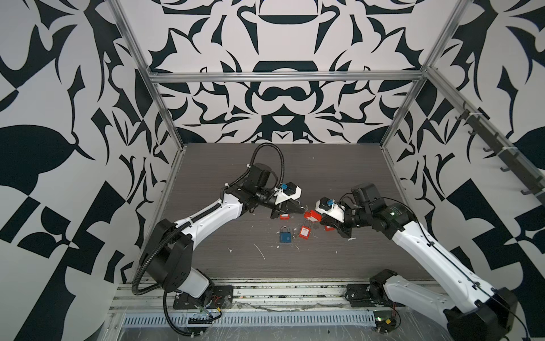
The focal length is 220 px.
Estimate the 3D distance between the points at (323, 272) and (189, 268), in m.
0.53
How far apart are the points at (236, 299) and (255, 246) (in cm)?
19.1
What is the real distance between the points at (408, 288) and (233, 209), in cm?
51.9
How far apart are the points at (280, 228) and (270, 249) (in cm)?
9.6
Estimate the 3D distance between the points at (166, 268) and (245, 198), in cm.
24.8
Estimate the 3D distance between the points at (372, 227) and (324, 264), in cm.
34.0
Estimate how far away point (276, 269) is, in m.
0.82
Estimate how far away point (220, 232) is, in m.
0.91
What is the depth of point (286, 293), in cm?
76.3
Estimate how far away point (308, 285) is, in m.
0.79
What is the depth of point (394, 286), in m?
0.61
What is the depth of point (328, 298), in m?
0.76
